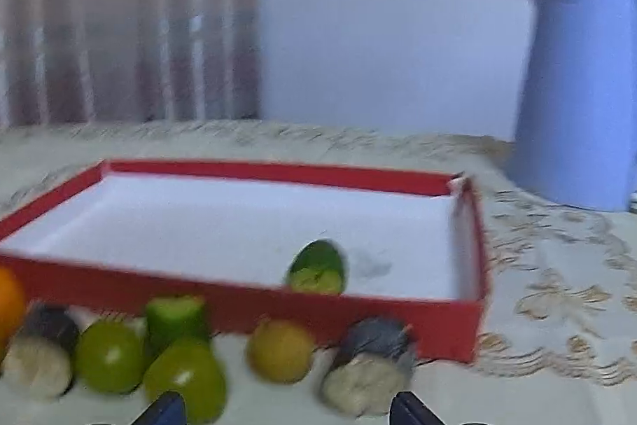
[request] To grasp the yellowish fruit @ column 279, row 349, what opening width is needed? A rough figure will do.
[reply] A grasp on the yellowish fruit @ column 279, row 349 requires a jaw opening of about 3 centimetres.
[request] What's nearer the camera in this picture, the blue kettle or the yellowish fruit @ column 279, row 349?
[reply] The blue kettle and the yellowish fruit @ column 279, row 349 differ in depth, and the closer of them is the yellowish fruit.
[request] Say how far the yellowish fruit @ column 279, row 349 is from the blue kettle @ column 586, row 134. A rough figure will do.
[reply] The distance separating the yellowish fruit @ column 279, row 349 and the blue kettle @ column 586, row 134 is roughly 38 centimetres.
